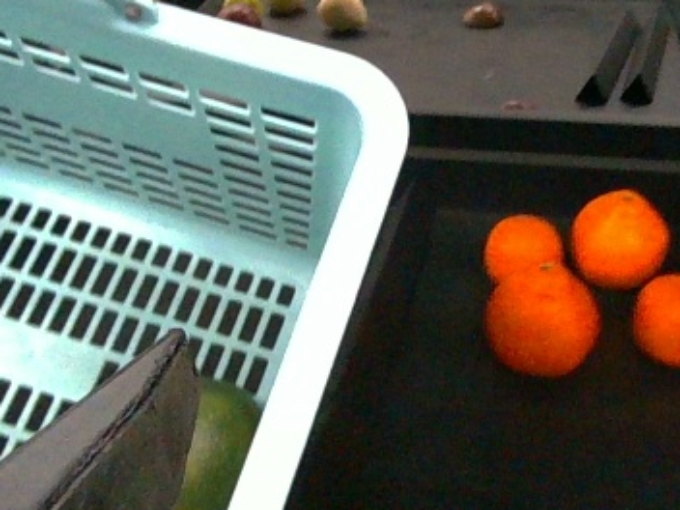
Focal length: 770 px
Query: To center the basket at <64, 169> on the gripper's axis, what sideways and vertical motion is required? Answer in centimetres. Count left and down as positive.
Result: (22.7, 15.4)
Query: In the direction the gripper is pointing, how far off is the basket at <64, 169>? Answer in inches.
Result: 12.6
